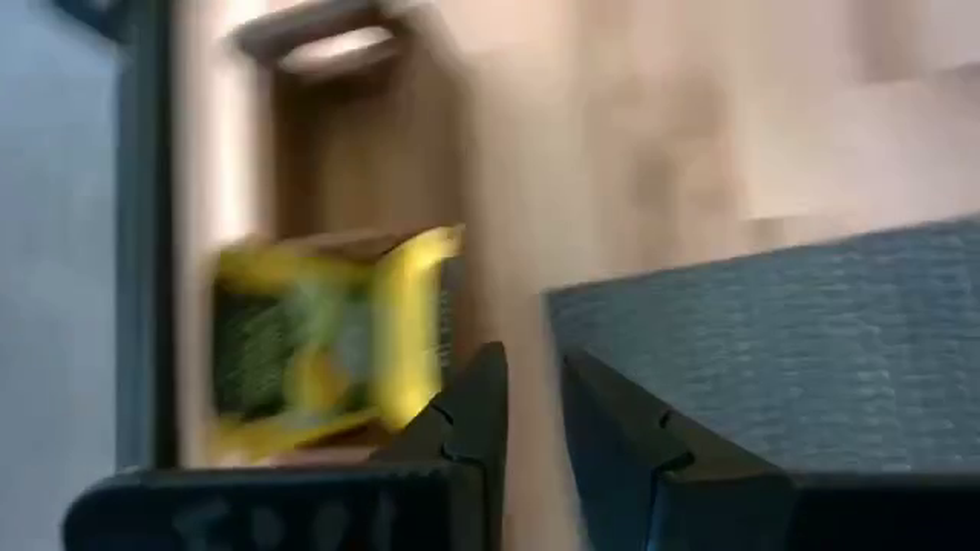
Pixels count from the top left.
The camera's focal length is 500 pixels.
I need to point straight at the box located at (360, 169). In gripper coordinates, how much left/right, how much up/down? left 75 millimetres; up 24 millimetres
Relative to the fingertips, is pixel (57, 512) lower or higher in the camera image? lower
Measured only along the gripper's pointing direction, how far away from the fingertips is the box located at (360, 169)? 146 millimetres
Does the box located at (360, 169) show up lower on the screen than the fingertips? no
